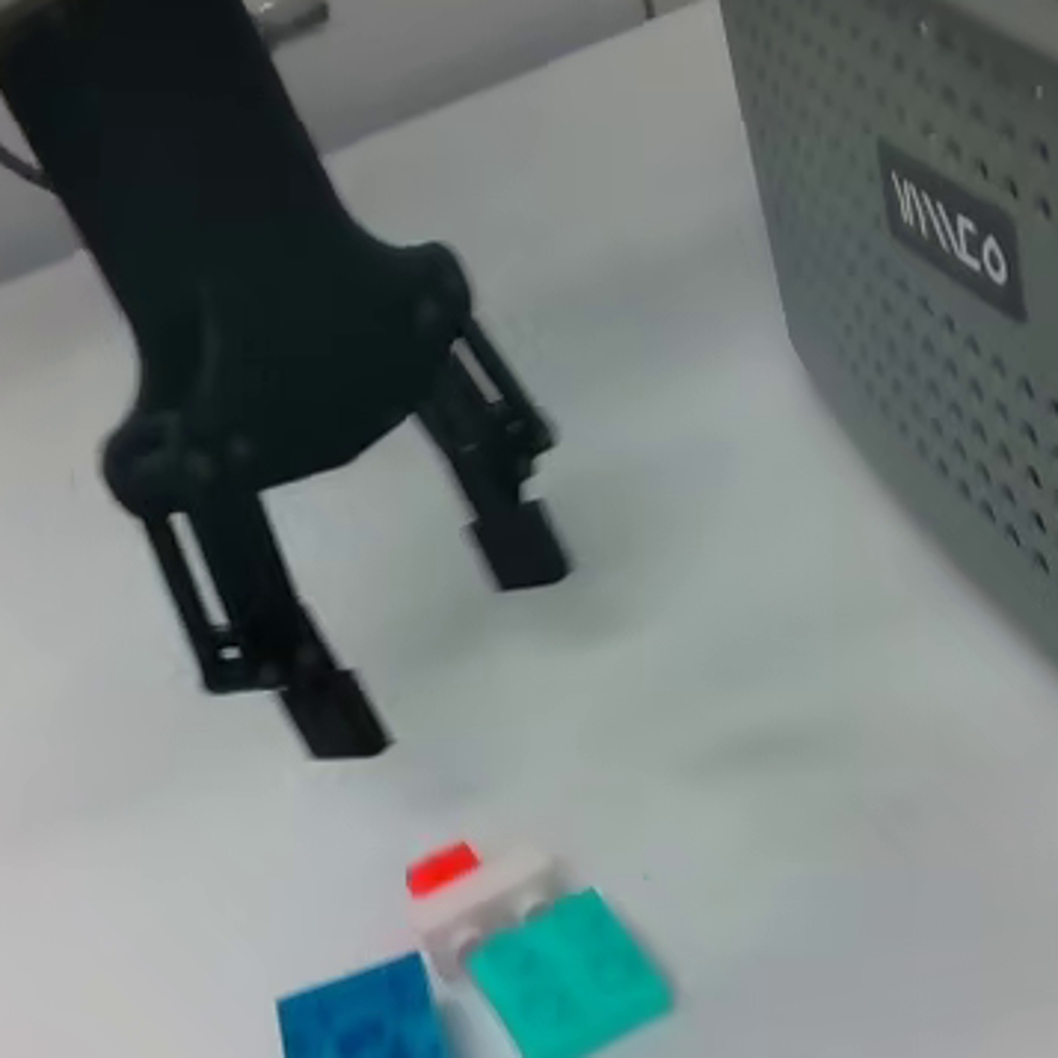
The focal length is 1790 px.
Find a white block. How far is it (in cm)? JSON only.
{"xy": [508, 887], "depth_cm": 37.0}
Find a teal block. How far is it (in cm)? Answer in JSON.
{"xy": [567, 982], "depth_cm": 35.3}
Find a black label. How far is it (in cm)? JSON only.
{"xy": [943, 226], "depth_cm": 34.7}
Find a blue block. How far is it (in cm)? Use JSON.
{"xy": [366, 1041], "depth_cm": 35.4}
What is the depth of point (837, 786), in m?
0.387
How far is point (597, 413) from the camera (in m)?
0.530
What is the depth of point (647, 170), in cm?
64.4
